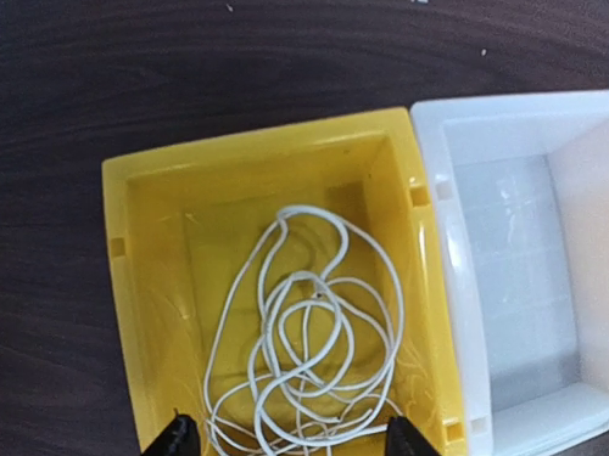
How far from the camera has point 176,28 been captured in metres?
0.236

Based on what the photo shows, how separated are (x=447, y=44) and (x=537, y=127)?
10.3cm

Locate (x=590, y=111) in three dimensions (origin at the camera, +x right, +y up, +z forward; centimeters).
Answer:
(12.8, 5.2, 14.9)

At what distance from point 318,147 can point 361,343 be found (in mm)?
112

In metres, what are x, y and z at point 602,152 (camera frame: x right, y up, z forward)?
(0.152, 0.038, 0.170)

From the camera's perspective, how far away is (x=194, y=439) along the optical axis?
90mm

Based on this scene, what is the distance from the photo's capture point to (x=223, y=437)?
0.193 meters

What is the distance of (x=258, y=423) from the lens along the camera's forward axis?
0.535ft

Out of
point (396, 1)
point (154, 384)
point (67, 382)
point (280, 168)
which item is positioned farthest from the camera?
point (396, 1)

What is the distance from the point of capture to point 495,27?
23.8 cm

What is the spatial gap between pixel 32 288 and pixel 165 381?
0.442 feet

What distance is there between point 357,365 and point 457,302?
8.7 centimetres

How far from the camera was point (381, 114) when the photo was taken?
0.480 ft

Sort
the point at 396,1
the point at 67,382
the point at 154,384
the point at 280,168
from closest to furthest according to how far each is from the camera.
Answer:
the point at 154,384, the point at 280,168, the point at 67,382, the point at 396,1

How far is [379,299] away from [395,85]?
0.125 metres

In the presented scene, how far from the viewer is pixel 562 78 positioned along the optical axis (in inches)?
9.21

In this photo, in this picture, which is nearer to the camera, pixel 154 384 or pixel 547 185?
pixel 154 384

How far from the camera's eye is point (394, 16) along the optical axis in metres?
0.237

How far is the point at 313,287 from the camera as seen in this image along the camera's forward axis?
211 mm

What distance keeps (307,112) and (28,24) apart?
0.760 ft

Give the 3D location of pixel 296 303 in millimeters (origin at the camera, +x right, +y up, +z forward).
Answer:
(-4, -39, 209)

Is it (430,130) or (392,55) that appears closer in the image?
(430,130)

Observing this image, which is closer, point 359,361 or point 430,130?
point 430,130
